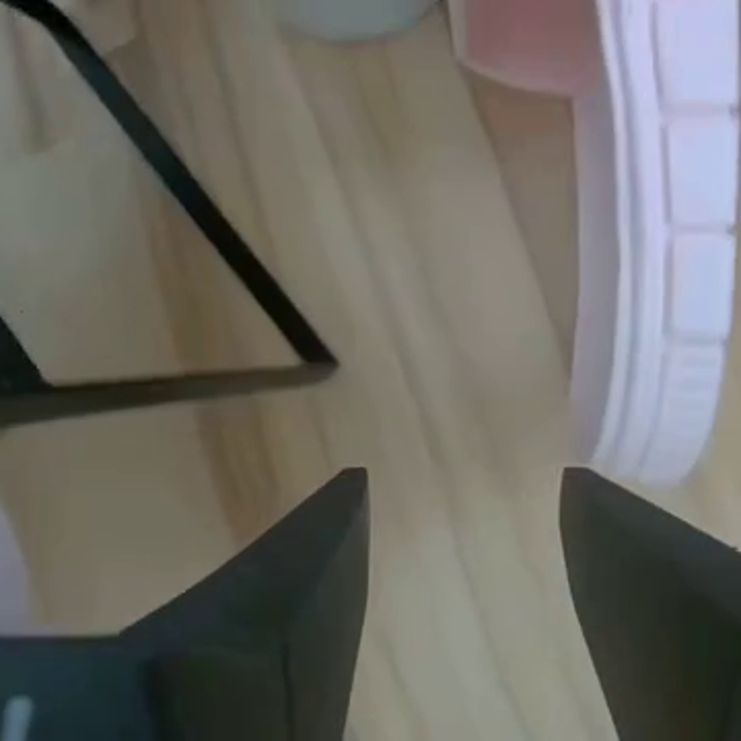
Query: hmm, the sole at (x=643, y=54)... left of my hand or right?
Result: right
Query: After a 9 cm push forward along its pointing axis, is the end effector still shy of the sole at (x=643, y=54)? (yes/no)
Result: no
Query: Does the hand have to go higher or lower in its camera image to point at the sole at (x=643, y=54)?
Result: up
